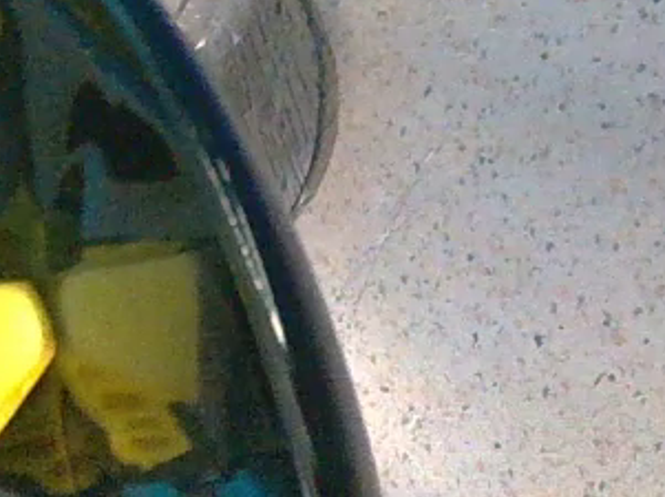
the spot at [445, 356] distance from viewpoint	29.9 centimetres
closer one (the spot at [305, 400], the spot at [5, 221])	the spot at [305, 400]
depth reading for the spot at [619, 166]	23.6 centimetres
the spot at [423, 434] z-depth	30.9 centimetres
